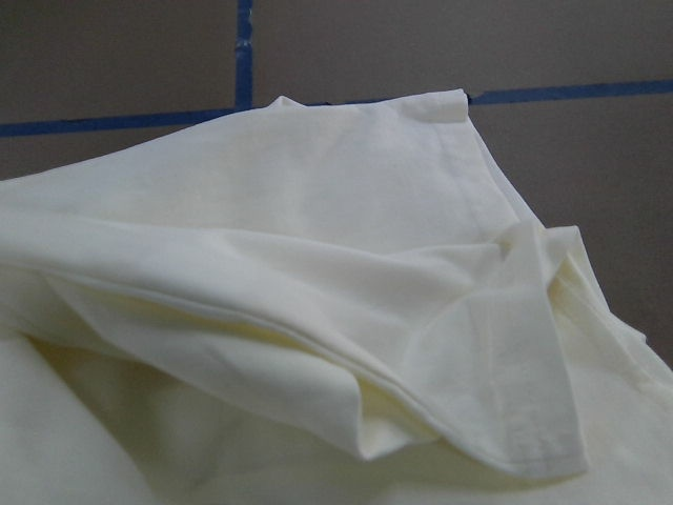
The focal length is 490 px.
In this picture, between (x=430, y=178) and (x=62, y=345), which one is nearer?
(x=62, y=345)

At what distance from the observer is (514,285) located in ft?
0.688

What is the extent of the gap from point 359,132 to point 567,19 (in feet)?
0.557

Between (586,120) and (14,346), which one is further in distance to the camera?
(586,120)

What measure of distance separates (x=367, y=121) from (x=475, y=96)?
0.226 ft

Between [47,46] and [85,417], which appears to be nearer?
[85,417]

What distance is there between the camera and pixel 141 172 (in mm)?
233

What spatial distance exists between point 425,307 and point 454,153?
0.283ft

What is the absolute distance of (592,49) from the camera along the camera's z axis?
11.57 inches

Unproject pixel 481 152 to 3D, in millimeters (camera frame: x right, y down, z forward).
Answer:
(73, -51, 249)

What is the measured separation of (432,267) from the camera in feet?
0.699

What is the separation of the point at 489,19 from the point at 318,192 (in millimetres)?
177

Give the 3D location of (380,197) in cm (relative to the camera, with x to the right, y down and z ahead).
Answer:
(2.0, -2.6, 23.3)

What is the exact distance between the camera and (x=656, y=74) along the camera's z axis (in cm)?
28.2

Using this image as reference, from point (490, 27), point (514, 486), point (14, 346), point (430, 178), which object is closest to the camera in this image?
point (514, 486)

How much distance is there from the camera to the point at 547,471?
0.180 meters

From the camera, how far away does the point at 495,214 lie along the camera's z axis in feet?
0.742

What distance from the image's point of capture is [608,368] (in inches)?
7.69

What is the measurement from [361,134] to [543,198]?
3.79 inches

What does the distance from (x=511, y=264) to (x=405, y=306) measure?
0.163 ft

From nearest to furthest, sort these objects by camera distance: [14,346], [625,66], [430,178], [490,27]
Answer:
[14,346]
[430,178]
[625,66]
[490,27]

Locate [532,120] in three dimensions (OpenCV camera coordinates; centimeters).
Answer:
(10.7, -7.2, 26.6)

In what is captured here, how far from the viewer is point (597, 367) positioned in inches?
7.75
